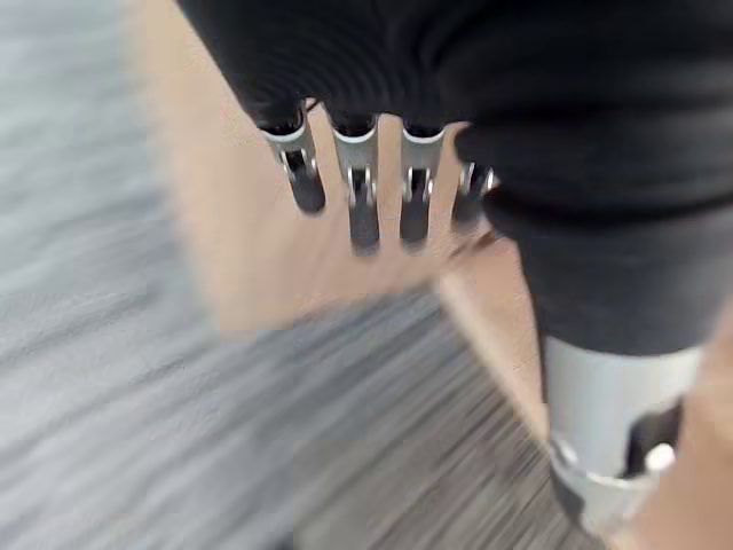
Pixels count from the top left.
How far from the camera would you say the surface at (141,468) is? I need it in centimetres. 50.2 centimetres
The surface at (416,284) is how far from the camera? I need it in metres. 0.624 metres
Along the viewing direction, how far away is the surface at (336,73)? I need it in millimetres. 76 millimetres
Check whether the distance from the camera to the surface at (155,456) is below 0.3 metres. nope
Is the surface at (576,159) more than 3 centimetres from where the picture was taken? yep
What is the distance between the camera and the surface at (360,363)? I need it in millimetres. 581 millimetres
